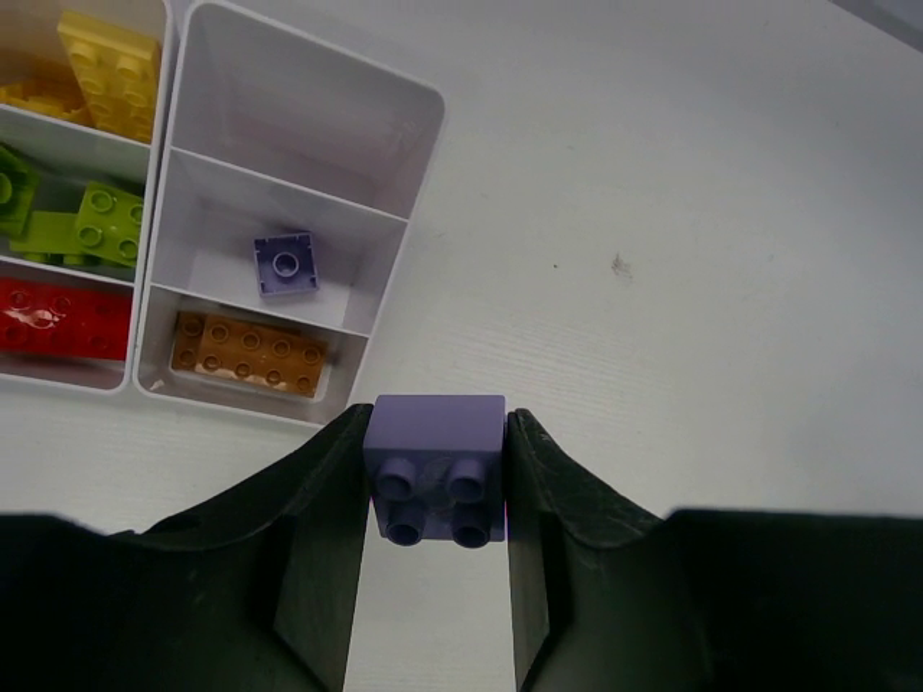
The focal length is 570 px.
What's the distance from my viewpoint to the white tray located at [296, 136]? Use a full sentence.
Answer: The range from the camera to the white tray located at [296, 136] is 28.5cm.
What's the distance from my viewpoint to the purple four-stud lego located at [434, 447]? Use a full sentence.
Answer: The range from the camera to the purple four-stud lego located at [434, 447] is 12.1cm.
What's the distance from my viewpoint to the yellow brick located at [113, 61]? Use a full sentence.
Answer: The range from the camera to the yellow brick located at [113, 61] is 21.5cm.
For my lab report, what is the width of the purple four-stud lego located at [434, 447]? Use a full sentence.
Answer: Width-wise, the purple four-stud lego located at [434, 447] comes in at 3.0cm.
